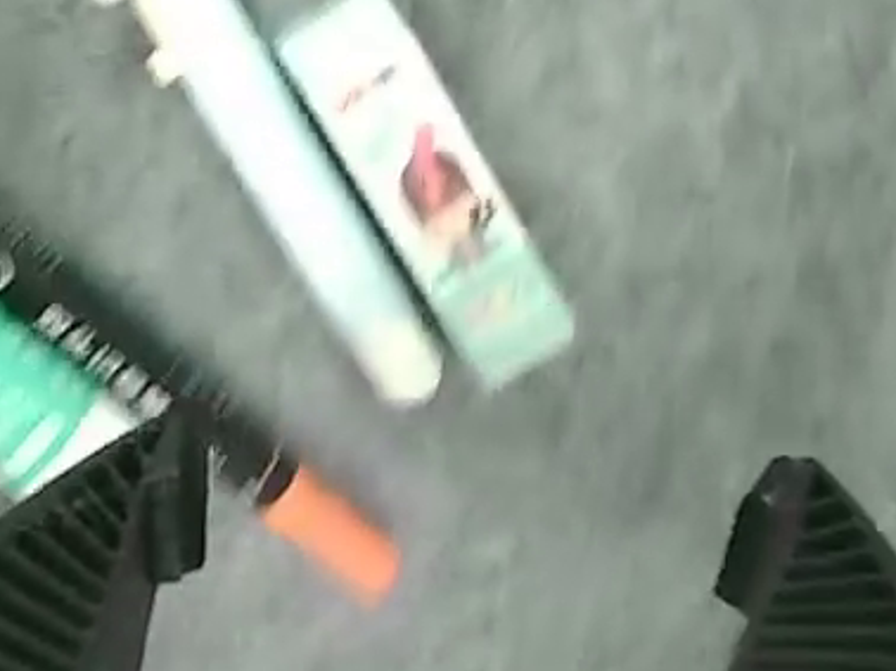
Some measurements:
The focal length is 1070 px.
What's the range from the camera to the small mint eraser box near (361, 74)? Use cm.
roughly 14.7 centimeters
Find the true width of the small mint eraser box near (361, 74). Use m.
roughly 0.017 meters
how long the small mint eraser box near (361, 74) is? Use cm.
roughly 6.3 centimeters
